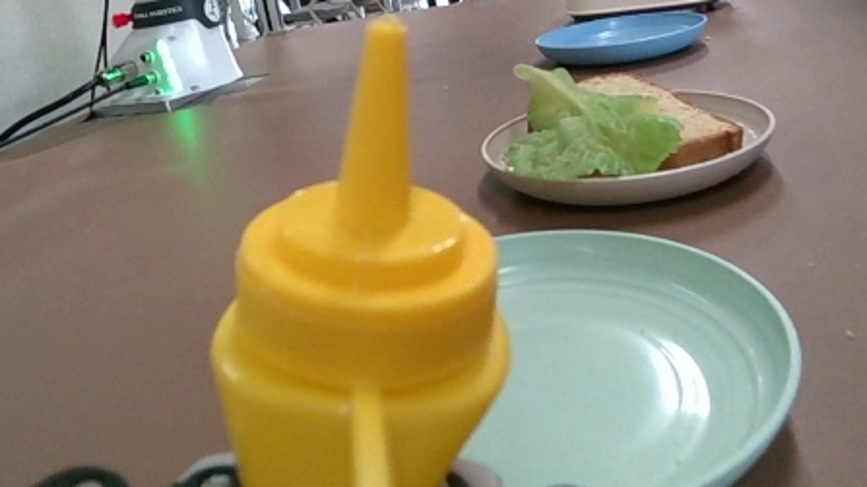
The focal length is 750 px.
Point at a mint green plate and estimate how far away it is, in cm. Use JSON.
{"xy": [650, 387], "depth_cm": 28.5}
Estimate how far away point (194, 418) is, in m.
0.329
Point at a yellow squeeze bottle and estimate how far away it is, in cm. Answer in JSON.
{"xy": [361, 346], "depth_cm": 9.4}
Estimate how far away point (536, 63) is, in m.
0.924
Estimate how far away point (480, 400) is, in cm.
10.1
